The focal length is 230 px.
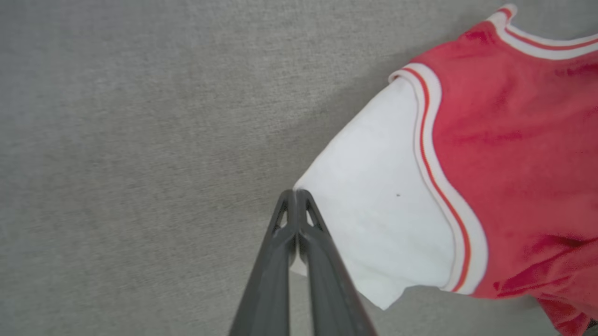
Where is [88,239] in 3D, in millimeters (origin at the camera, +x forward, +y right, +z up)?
(127, -120, -45)

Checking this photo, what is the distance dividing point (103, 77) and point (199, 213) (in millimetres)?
94

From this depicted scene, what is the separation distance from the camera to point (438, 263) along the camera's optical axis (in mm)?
141

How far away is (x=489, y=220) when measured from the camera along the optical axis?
0.482ft

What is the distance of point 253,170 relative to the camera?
13.7 centimetres

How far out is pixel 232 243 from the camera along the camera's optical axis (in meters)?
0.14

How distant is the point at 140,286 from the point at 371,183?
150mm

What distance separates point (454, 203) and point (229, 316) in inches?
6.31

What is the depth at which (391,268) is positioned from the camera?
0.14m

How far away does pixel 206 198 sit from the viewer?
134mm

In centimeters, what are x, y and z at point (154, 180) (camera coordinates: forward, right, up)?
(13.0, -8.2, -1.1)

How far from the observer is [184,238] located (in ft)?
0.44

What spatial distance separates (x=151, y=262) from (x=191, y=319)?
1.77 inches

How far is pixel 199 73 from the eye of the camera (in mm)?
131

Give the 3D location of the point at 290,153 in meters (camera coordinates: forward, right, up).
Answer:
(0.139, -0.004, 0.005)

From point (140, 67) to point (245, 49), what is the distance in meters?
0.06

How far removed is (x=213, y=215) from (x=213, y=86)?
7.6cm

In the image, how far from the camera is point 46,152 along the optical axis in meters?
0.12

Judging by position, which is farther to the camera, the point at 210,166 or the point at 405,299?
the point at 405,299
